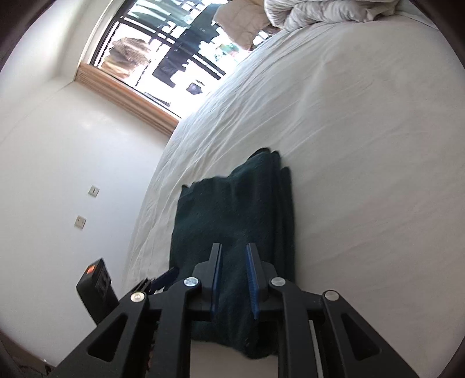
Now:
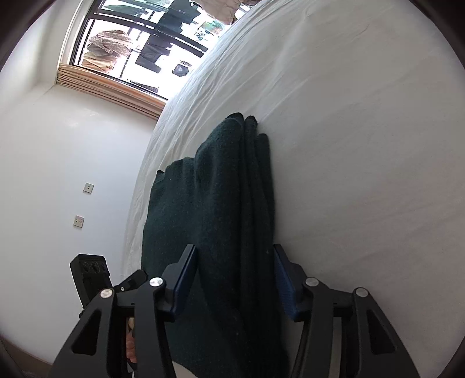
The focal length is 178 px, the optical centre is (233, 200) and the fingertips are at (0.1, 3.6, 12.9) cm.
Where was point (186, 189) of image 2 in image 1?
[222, 202]
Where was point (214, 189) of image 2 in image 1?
[256, 202]
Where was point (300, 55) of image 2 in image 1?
[319, 104]
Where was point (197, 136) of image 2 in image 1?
[222, 160]
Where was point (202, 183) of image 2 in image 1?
[241, 198]
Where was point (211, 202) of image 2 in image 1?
[253, 211]
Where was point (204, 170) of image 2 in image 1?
[244, 188]
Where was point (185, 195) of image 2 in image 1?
[222, 206]
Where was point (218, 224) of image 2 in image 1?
[260, 228]
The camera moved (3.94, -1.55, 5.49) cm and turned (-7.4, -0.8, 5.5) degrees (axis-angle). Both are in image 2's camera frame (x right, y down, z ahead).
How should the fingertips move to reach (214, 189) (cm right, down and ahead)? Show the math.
Same point in image 1: (256, 202)
Lens distortion: small
Without the rotation = (256, 202) rotated by (7.4, 0.8, -5.5) degrees = (258, 177)
Shift in x = 258 - 214 = 44 px
Pixels from centre = 258 - 233 = 25 px
Depth = (focal length × move right - pixels from centre × move ahead) / shift = (178 × 3.94 - 25 × 5.49) / 44 = (701.32 - 137.25) / 44 = 564.07 / 44 = 12.8 cm
Right of the camera = (x - centre x) × depth / focal length = (214 - 233) × 12.8 / 178 = -1.4 cm
Down from the camera = (y - centre y) × depth / focal length = (189 - 200) × 12.8 / 178 = -0.8 cm
Offset = (right, down, depth) - fingertips = (-1.4, -0.8, 12.8) - (0.1, 3.6, 12.9) = (-1.5, -4.4, -0.1) cm
Between the fingers? no
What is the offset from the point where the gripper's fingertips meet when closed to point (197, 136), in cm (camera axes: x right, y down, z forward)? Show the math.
Same point in image 1: (222, 160)
Lens distortion: too large to triangulate
Depth ≈ 31.9 cm
Right of the camera ≈ -6.9 cm
Down from the camera ≈ -12.1 cm
Offset = (right, down, depth) - fingertips = (-6.9, -12.1, 31.9) - (0.1, 3.6, 12.9) = (-7.0, -15.7, 19.0) cm
Between the fingers? no
